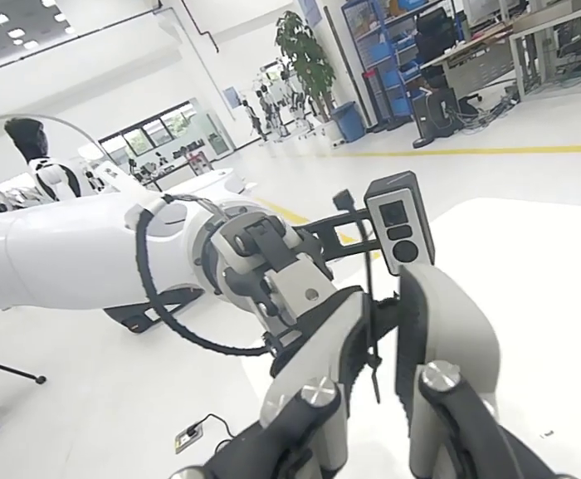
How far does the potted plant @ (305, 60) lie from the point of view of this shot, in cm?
535.1cm

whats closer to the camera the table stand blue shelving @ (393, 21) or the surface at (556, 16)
the surface at (556, 16)

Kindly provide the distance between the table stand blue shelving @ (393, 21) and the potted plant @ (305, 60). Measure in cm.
144.1cm

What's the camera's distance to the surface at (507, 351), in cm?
37.0cm

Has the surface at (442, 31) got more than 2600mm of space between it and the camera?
yes

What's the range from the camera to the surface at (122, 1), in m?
6.840m

